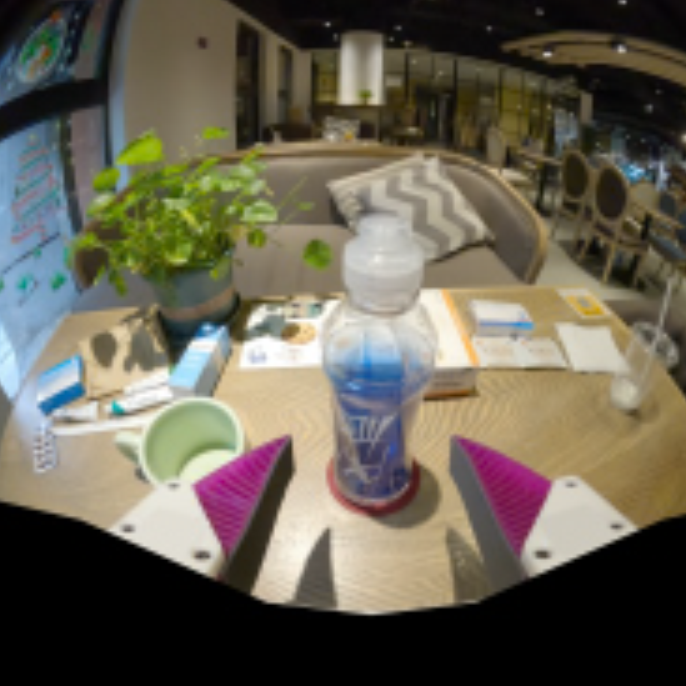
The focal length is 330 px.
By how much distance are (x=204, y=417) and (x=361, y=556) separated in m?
0.188

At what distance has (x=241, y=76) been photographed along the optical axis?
2.751m

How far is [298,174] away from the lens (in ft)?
4.129

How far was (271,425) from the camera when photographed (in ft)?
1.147

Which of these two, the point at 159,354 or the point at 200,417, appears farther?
the point at 159,354

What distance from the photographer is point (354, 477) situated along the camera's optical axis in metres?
0.244

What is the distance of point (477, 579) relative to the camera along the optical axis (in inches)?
8.18

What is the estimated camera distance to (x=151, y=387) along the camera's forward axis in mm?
374

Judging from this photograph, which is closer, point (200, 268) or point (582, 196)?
point (200, 268)

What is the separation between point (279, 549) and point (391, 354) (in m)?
0.210

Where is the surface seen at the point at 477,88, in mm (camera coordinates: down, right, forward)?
(-4538, 2320, 4129)

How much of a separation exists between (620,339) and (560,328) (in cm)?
14.3

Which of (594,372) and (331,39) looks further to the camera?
(331,39)

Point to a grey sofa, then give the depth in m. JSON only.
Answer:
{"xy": [301, 196], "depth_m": 1.307}

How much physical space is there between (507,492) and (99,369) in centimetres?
49.9

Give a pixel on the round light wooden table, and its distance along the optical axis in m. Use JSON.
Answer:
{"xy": [590, 455], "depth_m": 0.284}

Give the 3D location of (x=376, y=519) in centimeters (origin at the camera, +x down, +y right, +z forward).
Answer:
(16.1, 2.7, 26.6)

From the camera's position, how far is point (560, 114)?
4050 mm

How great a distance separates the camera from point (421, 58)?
12.776 ft
